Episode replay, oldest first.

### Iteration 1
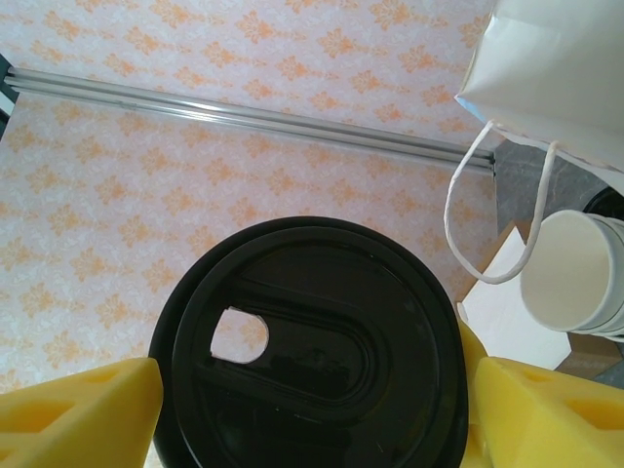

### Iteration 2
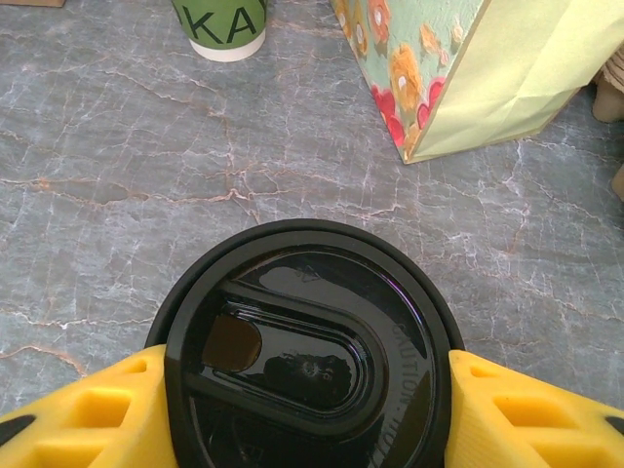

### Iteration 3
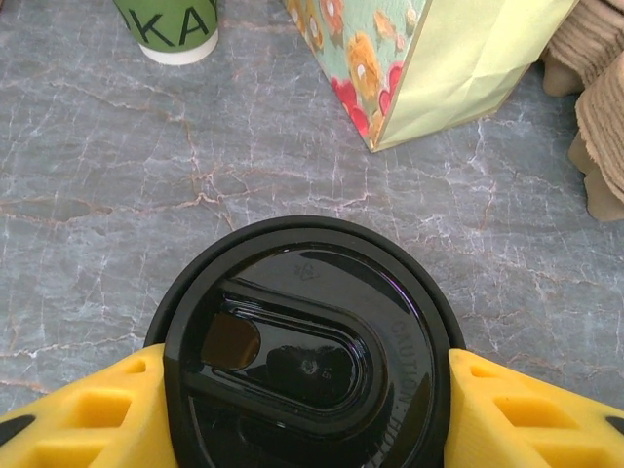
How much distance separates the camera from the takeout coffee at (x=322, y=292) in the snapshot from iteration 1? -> Roughly 104 mm from the viewpoint.
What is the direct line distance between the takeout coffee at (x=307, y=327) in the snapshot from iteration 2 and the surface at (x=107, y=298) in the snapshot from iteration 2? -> Looks like 163 mm.
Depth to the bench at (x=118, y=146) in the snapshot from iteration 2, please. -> Depth: 259 mm.
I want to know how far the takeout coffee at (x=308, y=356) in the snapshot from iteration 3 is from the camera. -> It's about 99 mm away.
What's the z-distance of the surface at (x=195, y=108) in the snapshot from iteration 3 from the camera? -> Approximately 269 mm.
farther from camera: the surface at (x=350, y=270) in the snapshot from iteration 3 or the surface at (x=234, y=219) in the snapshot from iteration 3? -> The more distant is the surface at (x=234, y=219) in the snapshot from iteration 3.
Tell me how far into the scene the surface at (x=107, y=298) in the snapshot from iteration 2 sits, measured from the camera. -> 218 mm, roughly.
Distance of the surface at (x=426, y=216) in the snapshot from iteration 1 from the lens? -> It's 762 mm away.
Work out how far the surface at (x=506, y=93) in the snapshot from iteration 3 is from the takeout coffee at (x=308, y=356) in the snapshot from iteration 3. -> I'd say 250 mm.
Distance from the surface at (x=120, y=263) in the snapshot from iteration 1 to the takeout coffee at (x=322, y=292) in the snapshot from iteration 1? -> Just about 667 mm.
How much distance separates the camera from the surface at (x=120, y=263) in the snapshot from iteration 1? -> It's roughly 671 mm from the lens.
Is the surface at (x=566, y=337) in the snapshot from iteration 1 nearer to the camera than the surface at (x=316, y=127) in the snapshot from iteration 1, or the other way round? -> The surface at (x=566, y=337) in the snapshot from iteration 1, it seems.
